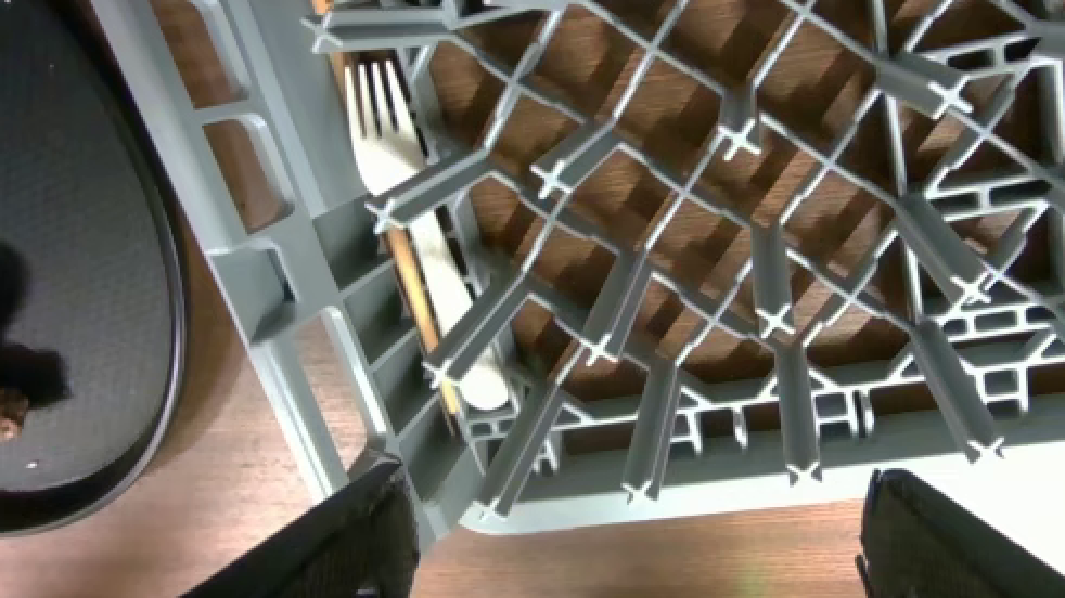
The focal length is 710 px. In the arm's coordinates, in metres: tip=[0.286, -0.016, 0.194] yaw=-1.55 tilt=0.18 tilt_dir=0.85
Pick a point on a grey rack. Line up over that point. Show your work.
Grey rack: at (996, 326)
Spot straight below the gripper: (707, 188)
Error right in the picture ~ 0.114 m
Error up in the picture ~ -0.050 m
Picture right, in the arm's axes = (cos(yaw), sin(yaw)) = (cos(-1.55), sin(-1.55)) = (0.021, -1.000)
Picture up, in the arm's axes = (-sin(yaw), cos(yaw)) = (1.000, 0.021)
Move = error right * picture right + error up * picture up = 0.114 * (0.021, -1.000) + (-0.050) * (1.000, 0.021) = (-0.048, -0.115) m
Target = tip + move = (0.286, -0.016) + (-0.048, -0.115) = (0.238, -0.131) m
Distance to move = sqrt((-0.048)**2 + (-0.115)**2) = 0.125 m
Lined up already (within 0.02 m)? 0.125 >= 0.02, so no
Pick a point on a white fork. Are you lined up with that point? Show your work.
White fork: at (389, 157)
Spot straight below the gripper: (707, 188)
Error right in the picture ~ -0.112 m
Error up in the picture ~ 0.016 m
Picture right, in the arm's axes = (cos(yaw), sin(yaw)) = (cos(-1.55), sin(-1.55)) = (0.021, -1.000)
Picture up, in the arm's axes = (-sin(yaw), cos(yaw)) = (1.000, 0.021)
Move = error right * picture right + error up * picture up = -0.112 * (0.021, -1.000) + 0.016 * (1.000, 0.021) = (0.014, 0.112) m
Target = tip + move = (0.286, -0.016) + (0.014, 0.112) = (0.300, 0.096) m
Distance to move = sqrt(0.014**2 + 0.112**2) = 0.113 m
Lined up (within 0.02 m)? 0.113 >= 0.02, so no
